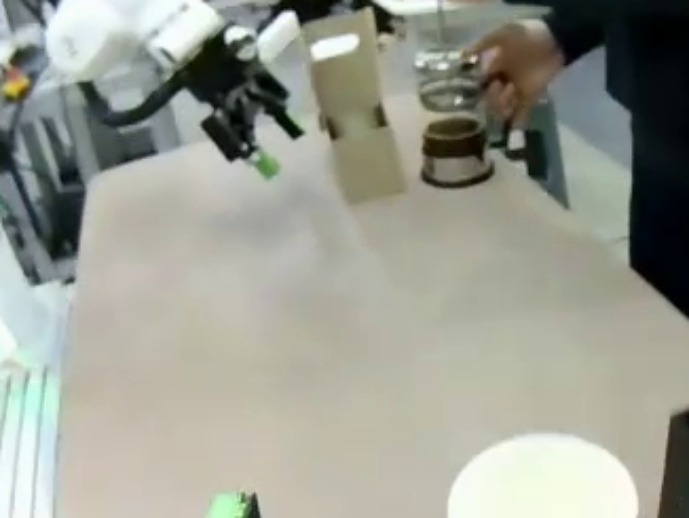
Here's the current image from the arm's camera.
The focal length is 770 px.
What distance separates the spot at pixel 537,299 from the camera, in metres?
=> 0.75
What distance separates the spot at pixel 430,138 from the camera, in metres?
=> 0.98
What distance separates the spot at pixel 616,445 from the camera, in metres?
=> 0.57
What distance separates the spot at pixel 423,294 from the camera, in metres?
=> 0.79
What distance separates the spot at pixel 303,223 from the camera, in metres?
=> 0.98
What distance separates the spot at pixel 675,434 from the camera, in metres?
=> 0.40
